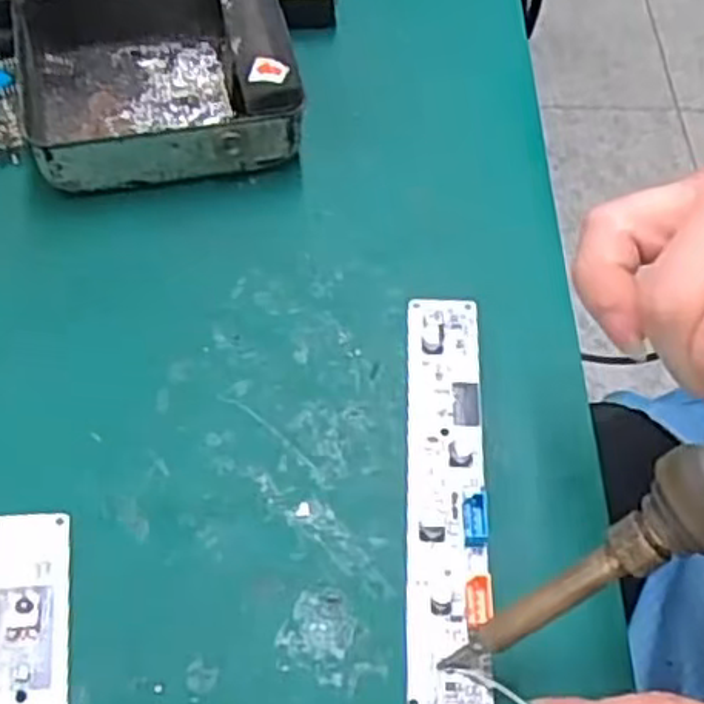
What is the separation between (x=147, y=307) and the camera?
0.982 feet

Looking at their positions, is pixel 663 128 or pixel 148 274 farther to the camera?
pixel 663 128

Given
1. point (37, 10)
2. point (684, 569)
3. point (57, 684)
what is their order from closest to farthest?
point (57, 684), point (37, 10), point (684, 569)

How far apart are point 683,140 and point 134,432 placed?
49.85 inches

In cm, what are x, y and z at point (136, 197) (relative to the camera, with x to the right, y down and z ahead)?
(-7.5, -5.4, 32.1)

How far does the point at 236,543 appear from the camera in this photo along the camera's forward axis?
260mm

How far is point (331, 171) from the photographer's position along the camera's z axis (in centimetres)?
33.4

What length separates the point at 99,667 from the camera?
0.237 m

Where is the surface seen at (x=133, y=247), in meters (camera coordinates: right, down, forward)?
(-0.074, -0.035, 0.312)

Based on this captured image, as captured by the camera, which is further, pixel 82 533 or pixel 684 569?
pixel 684 569

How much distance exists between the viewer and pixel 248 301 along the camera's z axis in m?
0.303

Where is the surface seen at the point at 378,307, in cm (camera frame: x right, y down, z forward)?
(0.9, -1.5, 30.4)

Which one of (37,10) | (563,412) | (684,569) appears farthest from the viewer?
(684,569)

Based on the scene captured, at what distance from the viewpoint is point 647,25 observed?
151.8 centimetres

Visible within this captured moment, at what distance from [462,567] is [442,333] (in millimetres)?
73

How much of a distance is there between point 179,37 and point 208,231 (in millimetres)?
94

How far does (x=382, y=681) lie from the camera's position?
0.244 meters

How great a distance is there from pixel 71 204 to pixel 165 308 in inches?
2.14

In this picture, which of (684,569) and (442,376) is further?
(684,569)

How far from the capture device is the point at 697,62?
1.468 metres

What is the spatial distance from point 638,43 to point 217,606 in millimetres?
1452

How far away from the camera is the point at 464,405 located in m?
0.277

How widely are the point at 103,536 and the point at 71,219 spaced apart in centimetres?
11.5
